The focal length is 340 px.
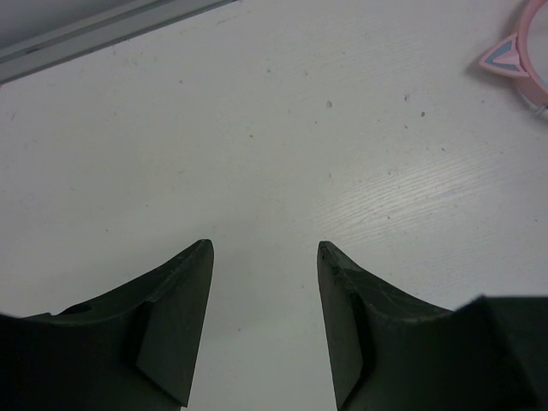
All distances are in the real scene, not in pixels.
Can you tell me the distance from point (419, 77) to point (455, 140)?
0.09 metres

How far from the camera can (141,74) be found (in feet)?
1.32

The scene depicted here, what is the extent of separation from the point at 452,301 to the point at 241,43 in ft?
1.26

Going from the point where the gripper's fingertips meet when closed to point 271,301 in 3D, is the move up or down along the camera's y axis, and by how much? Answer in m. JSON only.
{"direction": "down", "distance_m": 0.087}

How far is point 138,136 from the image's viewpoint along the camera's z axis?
0.40 metres

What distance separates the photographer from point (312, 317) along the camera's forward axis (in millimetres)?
375

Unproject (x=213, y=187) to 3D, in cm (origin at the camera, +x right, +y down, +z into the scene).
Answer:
(-7.3, -2.6, 38.9)

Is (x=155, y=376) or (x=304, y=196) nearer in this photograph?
(x=155, y=376)

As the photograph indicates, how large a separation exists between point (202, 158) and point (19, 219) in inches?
9.21

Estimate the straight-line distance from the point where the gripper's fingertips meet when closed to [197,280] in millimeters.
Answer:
36

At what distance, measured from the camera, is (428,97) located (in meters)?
0.38

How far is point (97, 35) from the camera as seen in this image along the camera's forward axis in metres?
0.42

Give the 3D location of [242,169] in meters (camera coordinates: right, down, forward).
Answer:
(-0.039, -0.047, 0.388)

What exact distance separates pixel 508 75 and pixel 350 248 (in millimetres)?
256

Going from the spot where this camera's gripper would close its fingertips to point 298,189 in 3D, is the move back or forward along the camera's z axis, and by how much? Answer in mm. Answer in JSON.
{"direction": "forward", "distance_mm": 234}

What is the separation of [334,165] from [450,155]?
13.3 centimetres

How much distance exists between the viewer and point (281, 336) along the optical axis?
37.5cm

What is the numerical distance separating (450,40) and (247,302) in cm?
38.4

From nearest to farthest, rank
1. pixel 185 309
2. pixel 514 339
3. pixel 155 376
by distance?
pixel 514 339
pixel 155 376
pixel 185 309

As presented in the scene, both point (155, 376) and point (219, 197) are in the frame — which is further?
point (219, 197)

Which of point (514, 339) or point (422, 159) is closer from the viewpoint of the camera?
point (514, 339)

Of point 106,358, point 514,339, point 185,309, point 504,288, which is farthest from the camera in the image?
point 504,288

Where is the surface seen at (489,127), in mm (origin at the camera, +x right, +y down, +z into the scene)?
(243, -95, 378)

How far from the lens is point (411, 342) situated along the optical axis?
1.95 inches

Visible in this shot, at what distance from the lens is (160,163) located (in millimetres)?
393

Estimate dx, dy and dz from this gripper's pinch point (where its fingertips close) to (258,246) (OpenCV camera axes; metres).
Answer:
(-0.015, 0.025, 0.233)

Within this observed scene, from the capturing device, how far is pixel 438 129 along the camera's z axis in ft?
1.25
